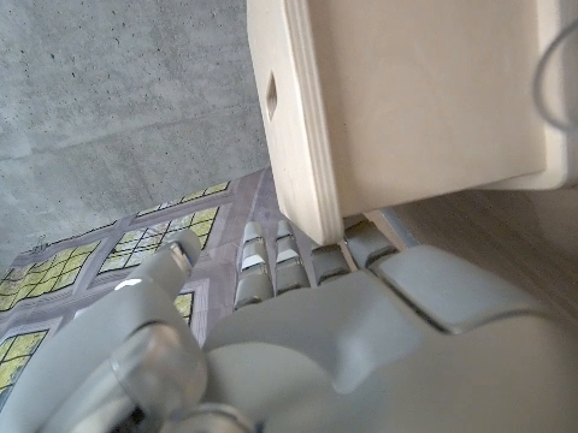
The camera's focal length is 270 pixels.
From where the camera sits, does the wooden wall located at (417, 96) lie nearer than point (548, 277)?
Yes.
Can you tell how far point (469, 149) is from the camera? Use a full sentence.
Point (469, 149) has a depth from the camera of 11.0 cm.
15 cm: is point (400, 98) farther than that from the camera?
No.
